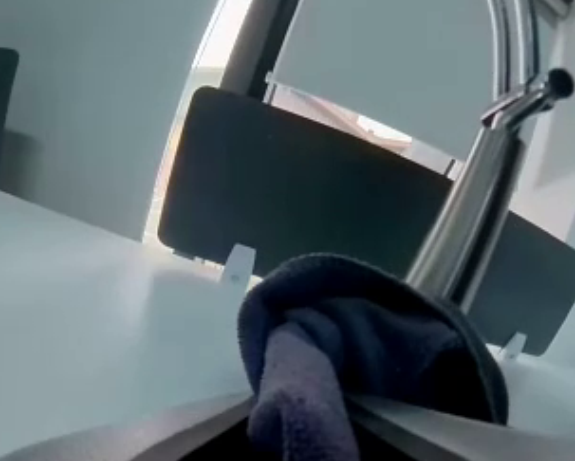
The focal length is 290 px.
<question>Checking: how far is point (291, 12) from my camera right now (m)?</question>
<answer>Roughly 0.597 metres</answer>
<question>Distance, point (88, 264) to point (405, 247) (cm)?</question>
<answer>Roughly 43.7 centimetres</answer>
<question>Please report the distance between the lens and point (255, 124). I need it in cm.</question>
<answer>Roughly 37.2 centimetres</answer>
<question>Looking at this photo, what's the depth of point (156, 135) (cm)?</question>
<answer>Roughly 54.6 centimetres</answer>
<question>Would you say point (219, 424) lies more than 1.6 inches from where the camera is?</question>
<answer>Yep</answer>
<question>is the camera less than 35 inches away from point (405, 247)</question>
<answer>Yep</answer>
